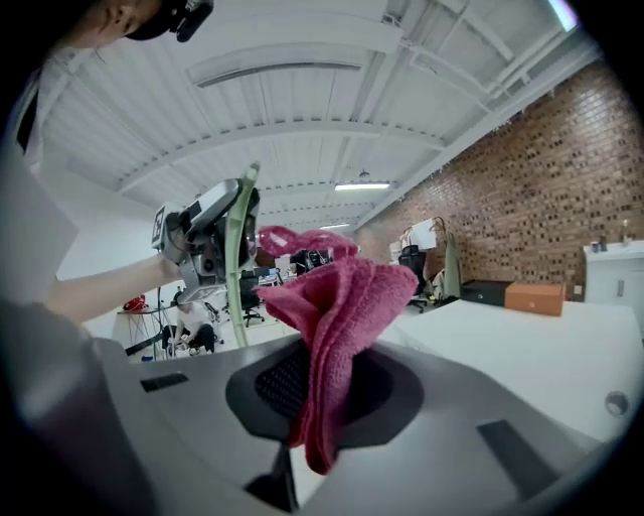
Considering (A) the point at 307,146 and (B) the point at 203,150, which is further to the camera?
(A) the point at 307,146

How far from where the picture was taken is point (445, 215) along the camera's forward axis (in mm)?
2266

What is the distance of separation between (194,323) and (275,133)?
101.28 inches

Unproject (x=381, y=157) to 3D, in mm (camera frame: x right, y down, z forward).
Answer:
(1082, -1931, 2491)

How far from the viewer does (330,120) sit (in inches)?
63.38

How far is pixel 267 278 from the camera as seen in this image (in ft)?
17.72

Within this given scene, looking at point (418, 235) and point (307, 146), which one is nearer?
point (307, 146)

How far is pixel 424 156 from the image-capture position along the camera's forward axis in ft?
7.89

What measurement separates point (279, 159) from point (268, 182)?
2.583ft

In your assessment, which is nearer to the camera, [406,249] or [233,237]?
[233,237]

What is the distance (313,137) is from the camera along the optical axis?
1.92m

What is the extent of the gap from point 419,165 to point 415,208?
927 mm

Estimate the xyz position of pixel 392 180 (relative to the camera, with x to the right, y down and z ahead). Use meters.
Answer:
(1.720, -1.979, 3.426)

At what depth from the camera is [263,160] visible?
222.9cm

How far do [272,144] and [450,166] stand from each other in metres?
2.93

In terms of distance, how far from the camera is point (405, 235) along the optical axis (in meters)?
2.83

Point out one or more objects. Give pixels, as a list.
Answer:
- cloth (337, 312)
- green handle (236, 271)

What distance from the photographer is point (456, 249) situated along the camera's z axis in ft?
6.18
